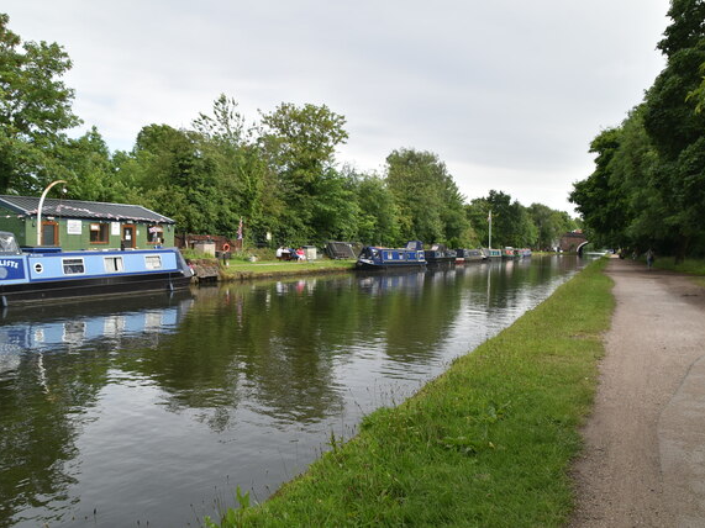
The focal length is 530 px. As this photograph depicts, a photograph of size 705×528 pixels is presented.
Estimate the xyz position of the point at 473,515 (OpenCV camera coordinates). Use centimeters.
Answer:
(88, 183, 385)

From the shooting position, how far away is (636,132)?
31.6 metres

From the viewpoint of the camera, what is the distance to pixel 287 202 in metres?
49.1

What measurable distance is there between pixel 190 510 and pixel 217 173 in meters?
37.4

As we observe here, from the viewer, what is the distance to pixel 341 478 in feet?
15.6

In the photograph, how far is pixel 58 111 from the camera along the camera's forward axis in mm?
34151

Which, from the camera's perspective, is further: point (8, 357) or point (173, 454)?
point (8, 357)

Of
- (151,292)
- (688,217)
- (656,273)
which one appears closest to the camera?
(688,217)

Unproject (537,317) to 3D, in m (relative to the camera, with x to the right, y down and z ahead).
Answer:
(5.07, 1.47, 14.40)

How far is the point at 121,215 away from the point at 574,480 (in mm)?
31863

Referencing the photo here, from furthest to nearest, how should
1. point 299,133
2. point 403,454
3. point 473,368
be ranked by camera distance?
point 299,133, point 473,368, point 403,454

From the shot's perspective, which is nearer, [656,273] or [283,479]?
[283,479]

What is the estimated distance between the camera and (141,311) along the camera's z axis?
19.3 m

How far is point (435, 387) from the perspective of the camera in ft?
25.4

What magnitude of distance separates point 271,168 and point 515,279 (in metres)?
24.0

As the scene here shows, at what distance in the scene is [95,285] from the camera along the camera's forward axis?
22.7 metres

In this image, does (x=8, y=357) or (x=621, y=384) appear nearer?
(x=621, y=384)

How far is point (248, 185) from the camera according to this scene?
43.5 meters

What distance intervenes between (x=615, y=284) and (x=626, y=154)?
12813mm

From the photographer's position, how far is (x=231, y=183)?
4192cm

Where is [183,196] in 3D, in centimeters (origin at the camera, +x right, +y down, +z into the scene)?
(-1205, -480, 3831)

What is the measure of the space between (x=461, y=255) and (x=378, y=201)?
16770mm

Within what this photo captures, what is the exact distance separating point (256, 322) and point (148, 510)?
11.4m
